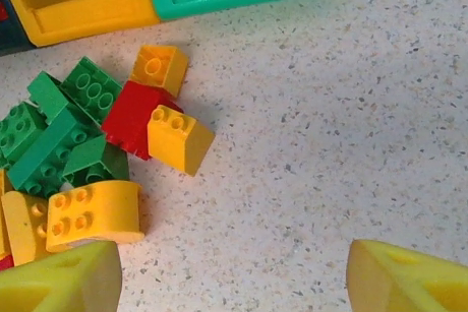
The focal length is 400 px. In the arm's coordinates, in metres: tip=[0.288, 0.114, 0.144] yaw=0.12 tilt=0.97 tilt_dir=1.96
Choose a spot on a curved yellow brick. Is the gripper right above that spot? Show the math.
Curved yellow brick: at (94, 214)
Where the gripper would land: (330, 287)
Offset right in the picture: about -0.123 m
Offset up in the picture: about 0.041 m
Picture right, in the arm's axes = (cos(yaw), sin(yaw)) = (cos(0.12), sin(0.12)) = (0.993, 0.120)
Picture up, in the arm's axes = (-sin(yaw), cos(yaw)) = (-0.120, 0.993)
Move = offset right * picture right + offset up * picture up = -0.123 * (0.993, 0.120) + 0.041 * (-0.120, 0.993) = (-0.127, 0.026) m
Goal = tip + move = (0.288, 0.114) + (-0.127, 0.026) = (0.161, 0.140) m
Distance to move = sqrt((-0.127)^2 + 0.026^2) = 0.130 m
Lined up (within 0.02 m)? 0.130 >= 0.02, so no
